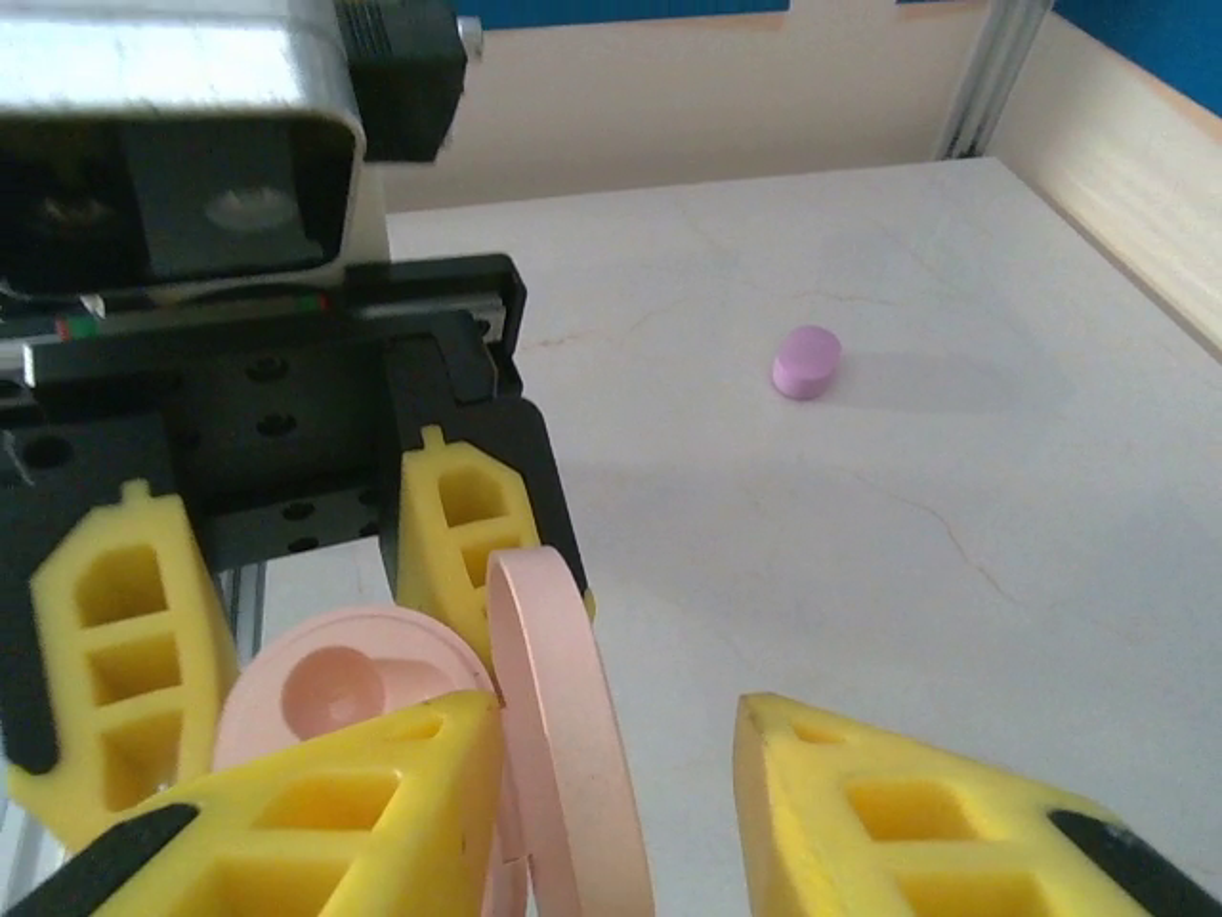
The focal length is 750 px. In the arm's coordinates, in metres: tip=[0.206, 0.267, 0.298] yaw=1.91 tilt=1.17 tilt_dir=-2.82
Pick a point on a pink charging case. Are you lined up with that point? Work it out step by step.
Pink charging case: at (350, 667)
Spot straight below the gripper: (618, 726)
Gap right in the image ≈ -0.039 m
Gap up in the image ≈ 0.013 m
Image right, in the arm's axes = (cos(yaw), sin(yaw)) = (cos(1.91), sin(1.91)) = (-0.333, 0.943)
Image up, in the arm's axes = (-sin(yaw), cos(yaw)) = (-0.943, -0.333)
Move = gap right * image right + gap up * image up = -0.039 * (-0.333, 0.943) + 0.013 * (-0.943, -0.333) = (0.001, -0.041) m
Target = tip + move = (0.206, 0.267) + (0.001, -0.041) = (0.207, 0.226) m
Distance to move = sqrt(0.001^2 + (-0.041)^2) = 0.041 m
Lined up (within 0.02 m)? 0.041 >= 0.02, so no
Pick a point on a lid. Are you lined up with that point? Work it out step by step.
Lid: at (562, 730)
Spot straight below the gripper: (618, 726)
Gap right in the image ≈ -0.006 m
Gap up in the image ≈ -0.007 m
Image right, in the arm's axes = (cos(yaw), sin(yaw)) = (cos(1.91), sin(1.91)) = (-0.333, 0.943)
Image up, in the arm's axes = (-sin(yaw), cos(yaw)) = (-0.943, -0.333)
Move = gap right * image right + gap up * image up = -0.006 * (-0.333, 0.943) + (-0.007) * (-0.943, -0.333) = (0.009, -0.003) m
Target = tip + move = (0.206, 0.267) + (0.009, -0.003) = (0.215, 0.264) m
Distance to move = sqrt(0.009^2 + (-0.003)^2) = 0.009 m
Lined up (within 0.02 m)? 0.009 < 0.02, so yes
